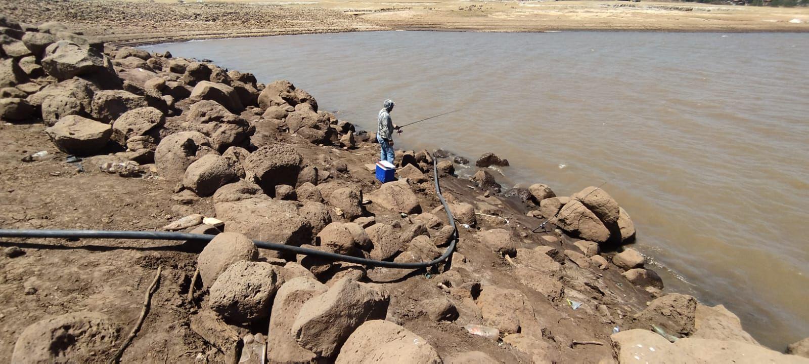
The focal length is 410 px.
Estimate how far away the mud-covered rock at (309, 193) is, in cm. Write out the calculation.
Edges: (295, 191), (320, 192)
Physical span ≈ 34.9 cm
Span in pixels = √((320 − 295)² + (192 − 191)²) = 25 px
Distance = focal length × physical span / span in pixels = 410 × 34.9 / 25 = 572.4 cm
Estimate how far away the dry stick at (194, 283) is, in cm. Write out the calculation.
Edges: (197, 268), (189, 301)
Physical span ≈ 30.0 cm
Span in pixels = √((197 − 189)² + (301 − 268)²) = 34 px
Distance = focal length × physical span / span in pixels = 410 × 30.0 / 34 = 361.8 cm
